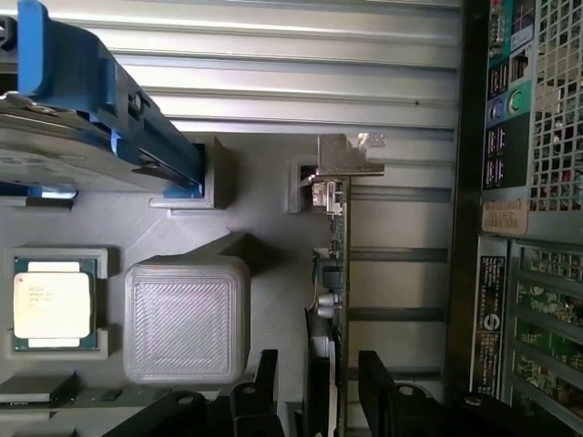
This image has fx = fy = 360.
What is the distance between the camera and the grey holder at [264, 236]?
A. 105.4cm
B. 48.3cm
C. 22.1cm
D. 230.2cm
C. 22.1cm
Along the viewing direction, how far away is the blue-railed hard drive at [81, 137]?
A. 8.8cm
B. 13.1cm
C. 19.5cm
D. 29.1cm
A. 8.8cm
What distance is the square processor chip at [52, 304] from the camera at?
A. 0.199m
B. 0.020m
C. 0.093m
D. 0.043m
A. 0.199m
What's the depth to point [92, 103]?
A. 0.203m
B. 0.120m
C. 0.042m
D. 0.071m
D. 0.071m
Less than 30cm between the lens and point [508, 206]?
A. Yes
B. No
A. Yes
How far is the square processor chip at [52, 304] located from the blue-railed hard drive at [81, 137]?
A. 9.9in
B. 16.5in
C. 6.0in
C. 6.0in
